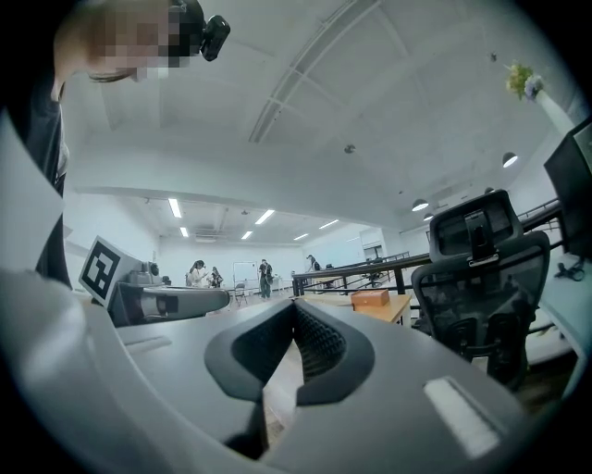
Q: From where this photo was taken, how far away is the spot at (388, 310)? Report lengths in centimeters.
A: 65.6 cm.
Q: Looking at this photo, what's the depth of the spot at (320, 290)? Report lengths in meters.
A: 1.777 m.
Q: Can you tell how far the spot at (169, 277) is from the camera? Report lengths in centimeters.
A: 471.3 cm.
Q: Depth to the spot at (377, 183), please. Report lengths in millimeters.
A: 3993 mm.
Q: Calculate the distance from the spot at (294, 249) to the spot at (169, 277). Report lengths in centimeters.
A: 600.4 cm.
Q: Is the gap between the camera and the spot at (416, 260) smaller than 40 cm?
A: No.
